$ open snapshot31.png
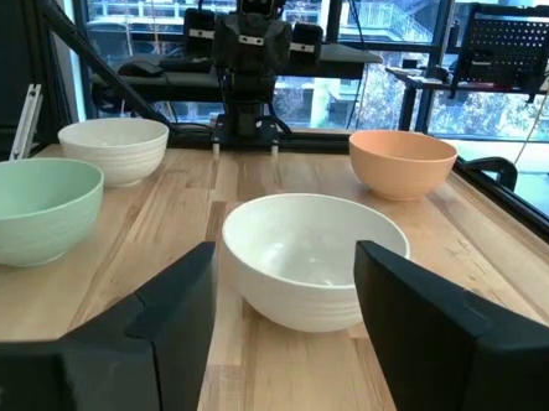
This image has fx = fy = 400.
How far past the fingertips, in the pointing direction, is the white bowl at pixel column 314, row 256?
Approx. 9.6 inches
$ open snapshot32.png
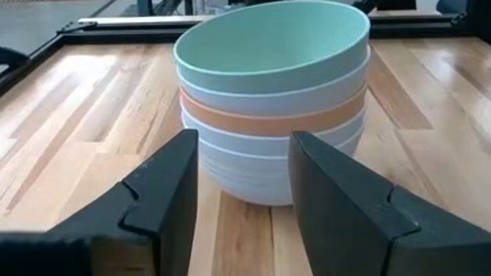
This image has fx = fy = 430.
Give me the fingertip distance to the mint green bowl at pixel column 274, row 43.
Approx. 11.6 inches
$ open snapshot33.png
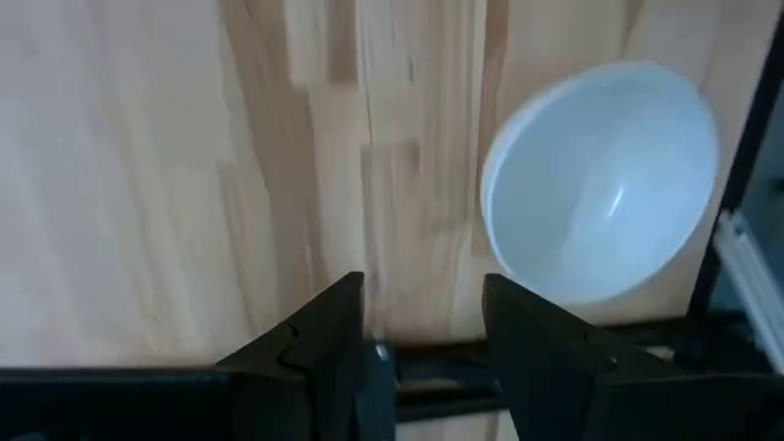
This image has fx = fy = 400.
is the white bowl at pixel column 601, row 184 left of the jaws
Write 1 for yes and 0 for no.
0
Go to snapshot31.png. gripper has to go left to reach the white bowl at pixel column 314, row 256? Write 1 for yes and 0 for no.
0
